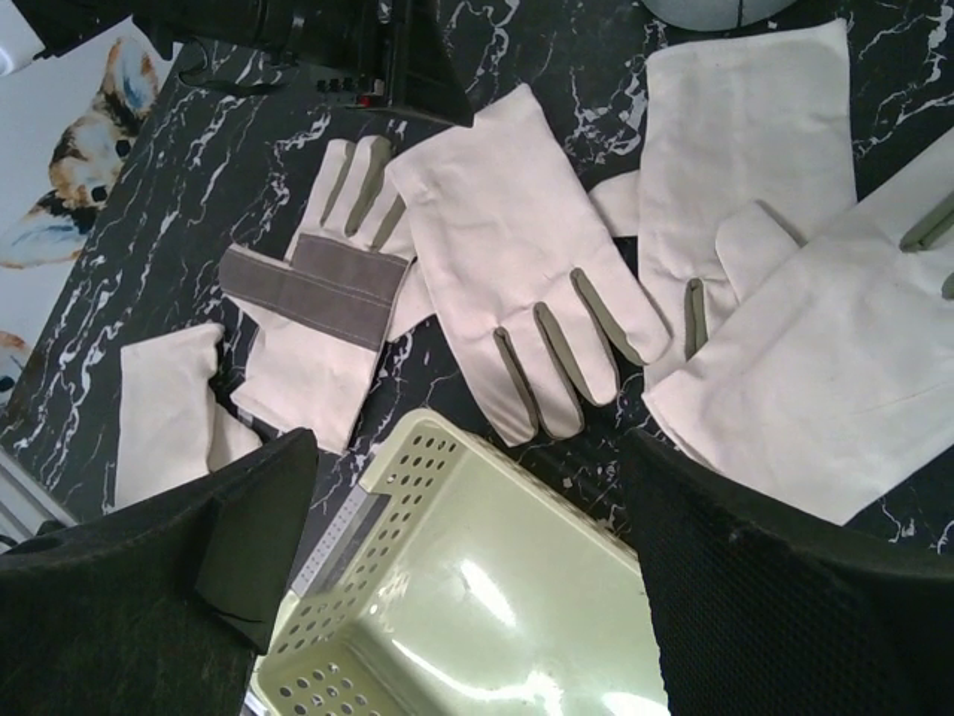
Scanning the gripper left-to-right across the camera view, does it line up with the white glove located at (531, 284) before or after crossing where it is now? After
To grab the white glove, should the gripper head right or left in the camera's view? Right
